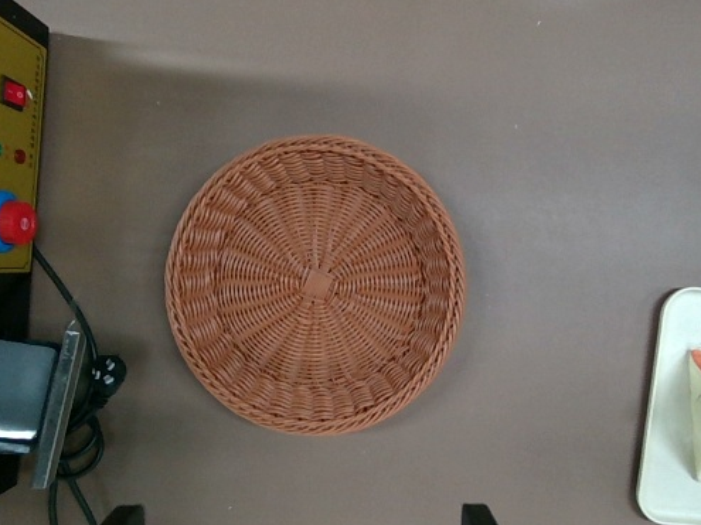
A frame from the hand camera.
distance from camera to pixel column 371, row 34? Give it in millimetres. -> 594 millimeters
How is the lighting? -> Soft and slightly dim, with faint shadows
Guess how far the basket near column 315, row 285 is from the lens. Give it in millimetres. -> 574 millimeters
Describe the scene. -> A round, empty woven basket sits in the middle of a plain surface, seen from above. On the left are part of a yellow panel with red controls, a metal piece and some black cables. On the right, a white tray holding a pale item is partly cut off by the edge of the photo.
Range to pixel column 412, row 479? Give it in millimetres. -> 585 millimeters
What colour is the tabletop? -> Greyish brown
